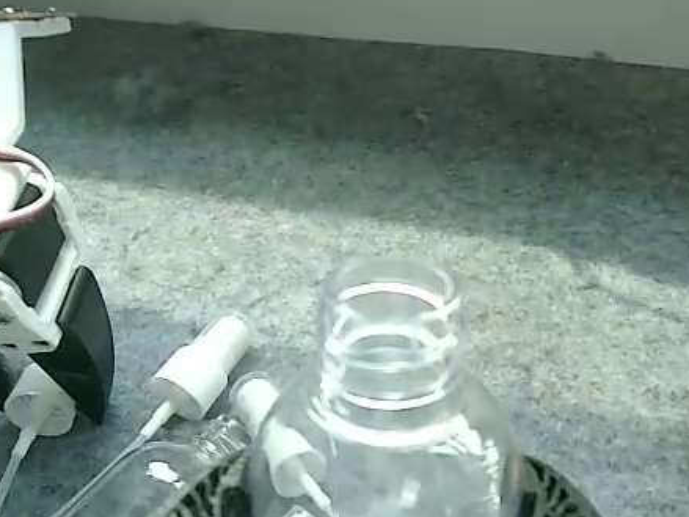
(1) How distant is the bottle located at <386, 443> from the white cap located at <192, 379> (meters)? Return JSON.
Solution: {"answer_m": 0.159}
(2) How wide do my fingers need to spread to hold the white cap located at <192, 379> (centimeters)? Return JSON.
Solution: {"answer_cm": 1.9}
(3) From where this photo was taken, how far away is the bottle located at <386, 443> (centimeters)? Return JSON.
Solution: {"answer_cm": 10.3}
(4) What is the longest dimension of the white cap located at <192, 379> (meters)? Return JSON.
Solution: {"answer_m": 0.044}
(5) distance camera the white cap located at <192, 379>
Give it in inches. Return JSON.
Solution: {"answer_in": 9.8}
